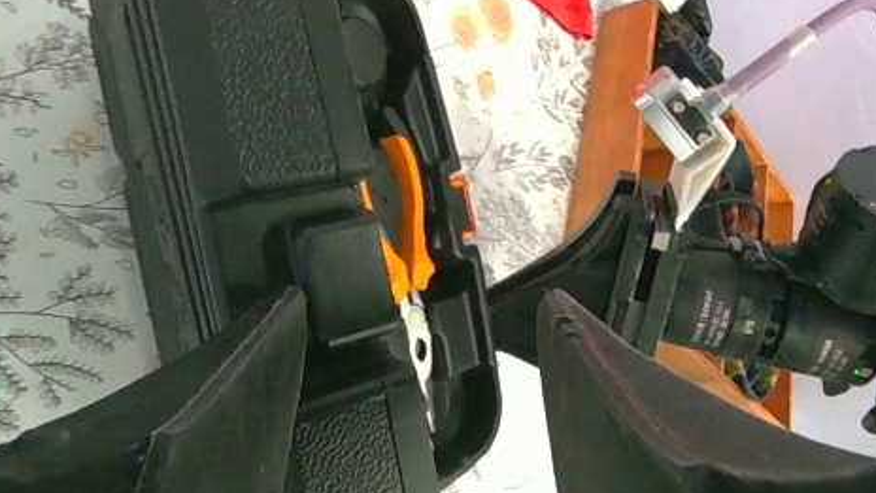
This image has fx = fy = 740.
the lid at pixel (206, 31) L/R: Left
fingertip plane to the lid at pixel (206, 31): 3.5cm
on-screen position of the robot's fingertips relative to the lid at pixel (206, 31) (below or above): Below
